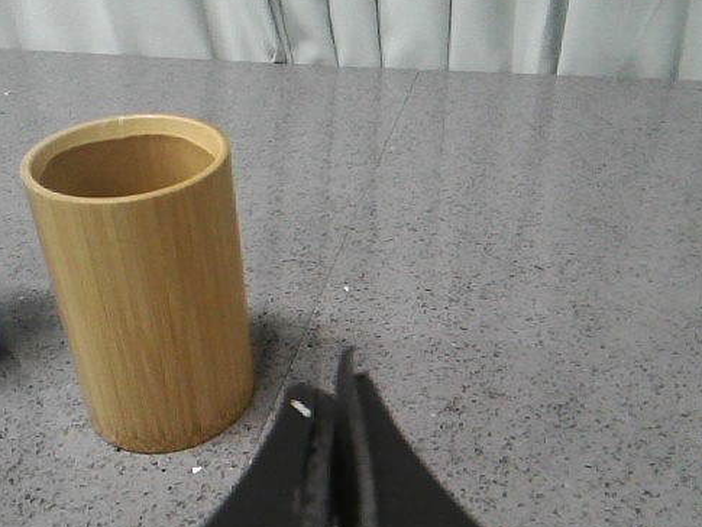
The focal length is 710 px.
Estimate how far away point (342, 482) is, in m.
0.095
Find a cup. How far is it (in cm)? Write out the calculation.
Pixel: (86, 184)
Endpoints: (113, 118), (203, 440)
Apparent size = √((203 − 113)² + (440 − 118)²) = 334 px
Physical size ≈ 15.0 cm
Depth = focal length × physical size / apparent size = 710 × 15.0 / 334 = 31.9 cm
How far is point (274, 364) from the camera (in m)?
0.369
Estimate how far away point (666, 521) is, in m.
0.282
